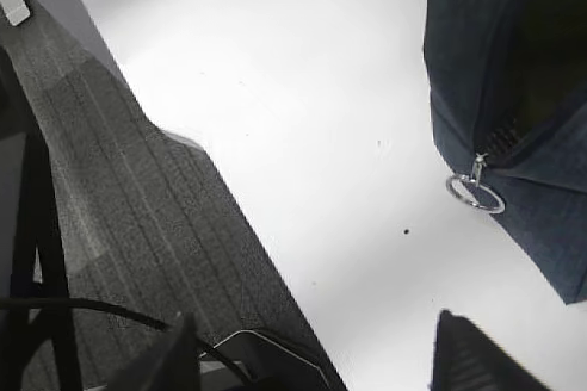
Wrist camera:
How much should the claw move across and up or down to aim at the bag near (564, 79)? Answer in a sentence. In the plane perpendicular to the gripper's axis, the tool must move to align with the bag near (564, 79) by 14.1 centimeters right and 1.7 centimeters up.
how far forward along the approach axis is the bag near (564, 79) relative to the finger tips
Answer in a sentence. Measured along the approach axis, the fingertips are short of the bag near (564, 79) by 22.3 centimeters.
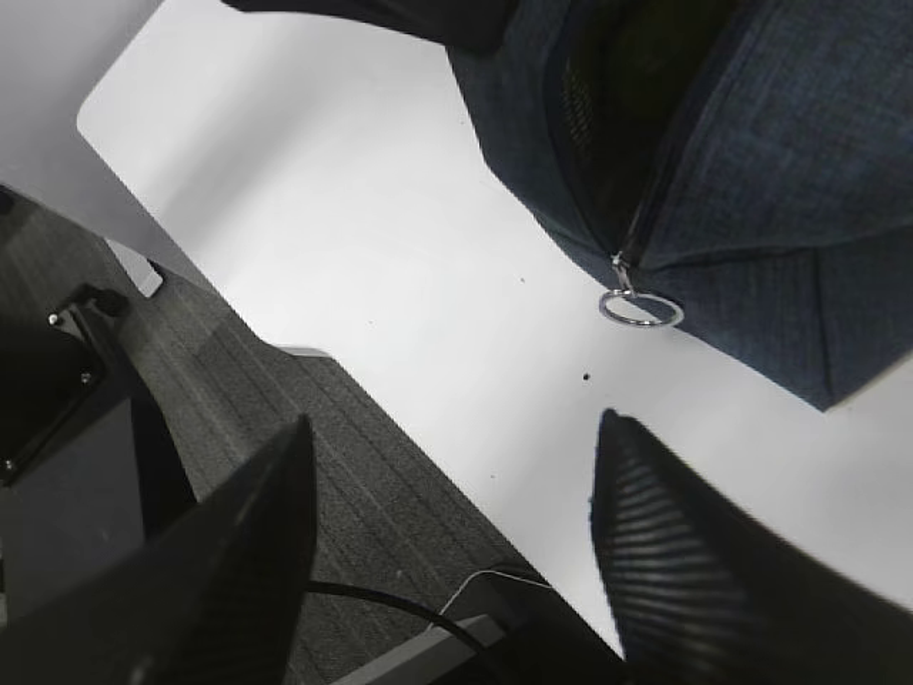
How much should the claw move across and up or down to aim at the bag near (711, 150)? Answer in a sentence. In the plane perpendicular to the gripper's axis, the tool must move to align with the bag near (711, 150) by 6.1 centimeters right and 4.1 centimeters up.
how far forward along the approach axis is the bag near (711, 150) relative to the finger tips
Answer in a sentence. Measured along the approach axis, the fingertips are short of the bag near (711, 150) by 6.1 centimeters.
